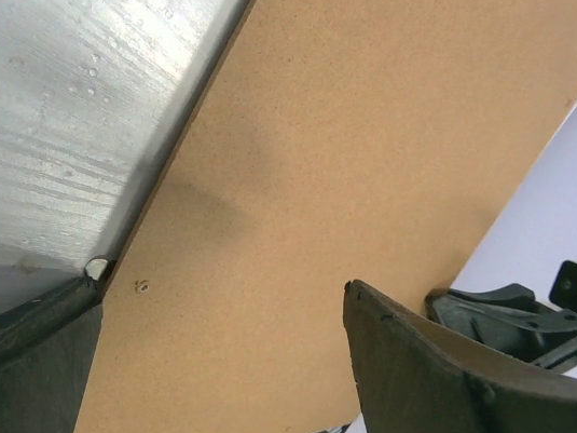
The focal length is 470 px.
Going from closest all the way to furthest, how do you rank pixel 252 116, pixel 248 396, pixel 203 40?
pixel 203 40 < pixel 252 116 < pixel 248 396

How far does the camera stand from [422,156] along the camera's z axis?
246 millimetres

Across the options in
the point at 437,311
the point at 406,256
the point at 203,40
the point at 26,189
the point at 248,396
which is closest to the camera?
the point at 26,189

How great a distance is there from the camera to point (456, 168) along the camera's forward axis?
0.930 feet

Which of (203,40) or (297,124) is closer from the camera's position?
(203,40)

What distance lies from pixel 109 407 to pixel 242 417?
10.3 centimetres

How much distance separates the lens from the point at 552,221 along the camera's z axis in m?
0.911

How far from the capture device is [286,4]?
142 mm

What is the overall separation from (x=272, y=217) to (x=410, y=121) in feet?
0.274

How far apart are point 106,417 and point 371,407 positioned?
0.112 m

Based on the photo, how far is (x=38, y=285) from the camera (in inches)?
5.01

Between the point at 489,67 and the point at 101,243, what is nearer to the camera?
the point at 101,243

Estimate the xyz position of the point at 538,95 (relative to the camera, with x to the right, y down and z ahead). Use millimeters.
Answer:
(155, -75, 313)

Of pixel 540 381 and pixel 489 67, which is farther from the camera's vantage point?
pixel 489 67

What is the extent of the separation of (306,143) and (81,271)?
93 mm

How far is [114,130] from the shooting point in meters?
0.121

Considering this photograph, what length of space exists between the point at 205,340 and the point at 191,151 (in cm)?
8.9

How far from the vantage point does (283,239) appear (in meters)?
0.198

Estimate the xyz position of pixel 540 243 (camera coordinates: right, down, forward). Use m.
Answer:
(0.459, 0.051, 0.911)

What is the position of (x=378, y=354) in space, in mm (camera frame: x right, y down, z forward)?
(21, 33, 113)

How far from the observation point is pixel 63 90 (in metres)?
0.103

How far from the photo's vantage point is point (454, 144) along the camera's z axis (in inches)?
10.44

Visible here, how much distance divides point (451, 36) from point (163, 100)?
140mm
